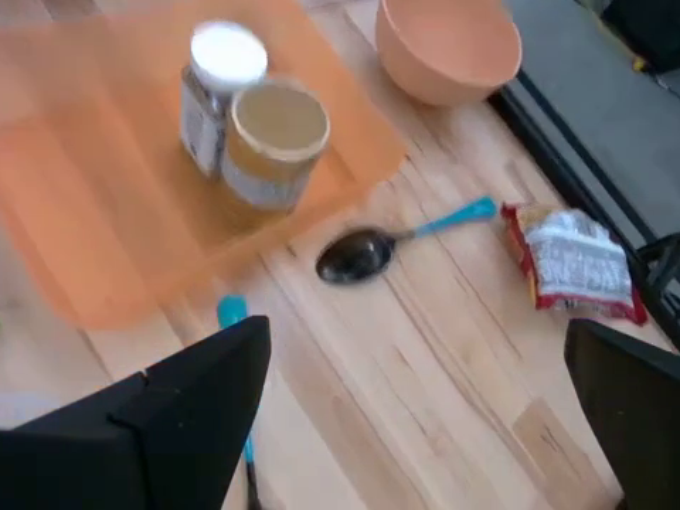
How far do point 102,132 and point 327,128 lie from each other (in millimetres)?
186

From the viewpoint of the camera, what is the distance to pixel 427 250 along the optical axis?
1.345 feet

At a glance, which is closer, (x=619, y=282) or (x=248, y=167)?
(x=248, y=167)

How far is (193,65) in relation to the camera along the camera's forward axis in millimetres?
283

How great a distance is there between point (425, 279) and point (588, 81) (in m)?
2.306

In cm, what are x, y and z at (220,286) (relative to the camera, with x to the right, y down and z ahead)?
(-8.5, 2.3, 34.0)

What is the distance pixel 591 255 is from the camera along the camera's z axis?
1.299 feet

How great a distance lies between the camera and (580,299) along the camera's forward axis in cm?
37.7

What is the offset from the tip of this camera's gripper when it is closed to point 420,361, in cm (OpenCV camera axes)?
(4.5, 6.7, 25.8)

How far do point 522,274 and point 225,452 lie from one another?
15.73 inches

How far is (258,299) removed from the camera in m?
0.346

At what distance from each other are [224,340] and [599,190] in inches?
84.31

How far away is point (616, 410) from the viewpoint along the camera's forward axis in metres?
0.084

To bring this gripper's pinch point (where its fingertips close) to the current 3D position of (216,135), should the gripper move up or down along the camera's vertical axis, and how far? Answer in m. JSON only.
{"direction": "up", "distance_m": 0.099}

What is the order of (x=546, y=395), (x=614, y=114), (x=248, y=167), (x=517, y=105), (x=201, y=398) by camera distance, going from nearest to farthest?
(x=201, y=398) < (x=248, y=167) < (x=546, y=395) < (x=517, y=105) < (x=614, y=114)

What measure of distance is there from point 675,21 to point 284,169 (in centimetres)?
283.4

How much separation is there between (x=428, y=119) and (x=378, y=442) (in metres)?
0.317

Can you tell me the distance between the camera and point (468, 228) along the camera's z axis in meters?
0.434

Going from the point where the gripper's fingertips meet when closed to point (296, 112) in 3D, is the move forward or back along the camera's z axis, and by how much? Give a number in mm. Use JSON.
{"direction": "forward", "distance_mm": 173}

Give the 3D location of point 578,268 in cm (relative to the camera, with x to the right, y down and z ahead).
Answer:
(20.8, 1.2, 38.5)

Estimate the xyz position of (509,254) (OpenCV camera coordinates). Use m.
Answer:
(0.165, -0.001, 0.439)

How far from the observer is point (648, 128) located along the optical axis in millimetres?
2181

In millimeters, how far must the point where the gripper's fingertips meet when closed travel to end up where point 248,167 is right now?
200

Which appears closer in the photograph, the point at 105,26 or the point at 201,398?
the point at 201,398

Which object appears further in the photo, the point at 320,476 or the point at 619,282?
the point at 619,282

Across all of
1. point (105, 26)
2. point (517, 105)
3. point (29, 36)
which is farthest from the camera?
point (517, 105)

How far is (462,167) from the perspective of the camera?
0.462 meters
